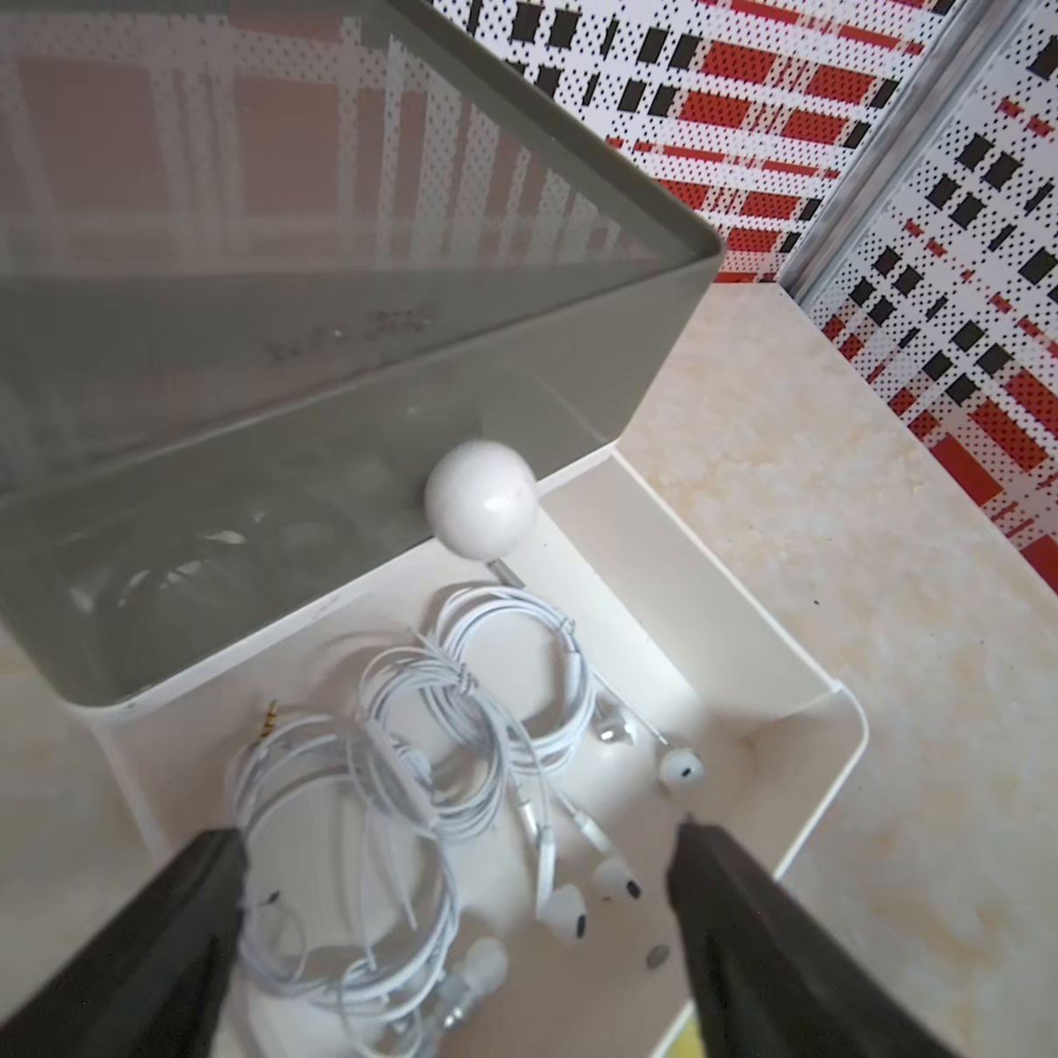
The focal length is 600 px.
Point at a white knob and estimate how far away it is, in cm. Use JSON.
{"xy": [480, 490], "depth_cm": 13.9}
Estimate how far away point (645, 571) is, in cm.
25.1
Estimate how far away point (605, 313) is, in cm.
14.5
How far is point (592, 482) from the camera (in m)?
0.254
